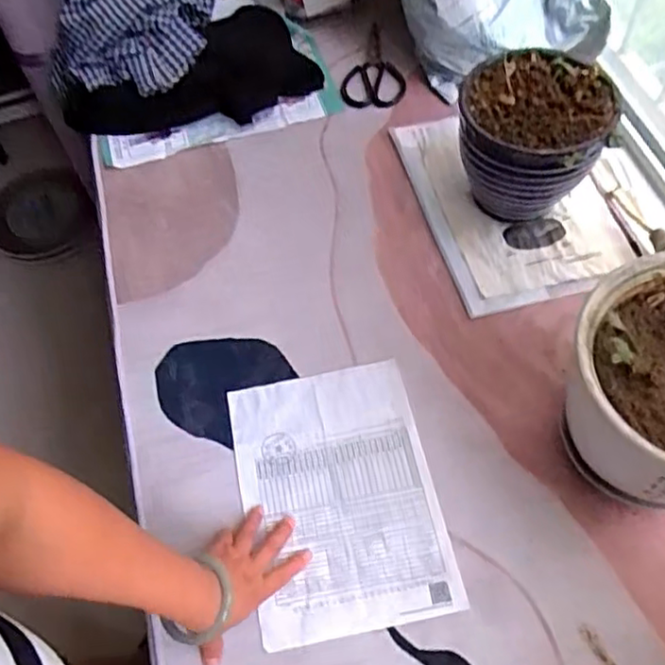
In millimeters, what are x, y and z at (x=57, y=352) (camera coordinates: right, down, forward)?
(-877, 66, 2043)

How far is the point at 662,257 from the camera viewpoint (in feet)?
2.053

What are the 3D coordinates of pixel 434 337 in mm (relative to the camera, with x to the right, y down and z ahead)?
(125, 7, 800)

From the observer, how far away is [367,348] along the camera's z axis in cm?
80.0

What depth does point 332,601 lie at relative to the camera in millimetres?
642

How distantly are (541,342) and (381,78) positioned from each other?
0.521 m

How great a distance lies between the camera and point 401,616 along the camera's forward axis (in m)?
0.631

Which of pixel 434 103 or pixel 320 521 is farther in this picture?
pixel 434 103

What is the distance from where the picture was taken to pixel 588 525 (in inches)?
26.90

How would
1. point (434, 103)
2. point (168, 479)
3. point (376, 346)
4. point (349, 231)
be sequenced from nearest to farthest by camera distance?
point (168, 479) → point (376, 346) → point (349, 231) → point (434, 103)

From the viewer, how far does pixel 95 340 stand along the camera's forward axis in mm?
2001

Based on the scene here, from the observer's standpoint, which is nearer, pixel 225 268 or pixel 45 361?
pixel 225 268

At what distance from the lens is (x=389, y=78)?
3.480ft

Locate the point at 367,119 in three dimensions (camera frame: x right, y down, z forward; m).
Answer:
(0.053, -0.323, 1.013)

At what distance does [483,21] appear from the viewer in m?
0.969

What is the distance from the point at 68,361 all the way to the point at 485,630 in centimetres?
174.1

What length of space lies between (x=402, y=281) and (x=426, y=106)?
1.150 feet

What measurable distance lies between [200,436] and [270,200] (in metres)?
0.366

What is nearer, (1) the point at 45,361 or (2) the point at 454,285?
(2) the point at 454,285

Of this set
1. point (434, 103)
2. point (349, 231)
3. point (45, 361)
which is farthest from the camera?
point (45, 361)

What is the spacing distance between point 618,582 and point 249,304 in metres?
0.521

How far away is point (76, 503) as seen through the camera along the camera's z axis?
425mm

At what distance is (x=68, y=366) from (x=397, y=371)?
1.568m
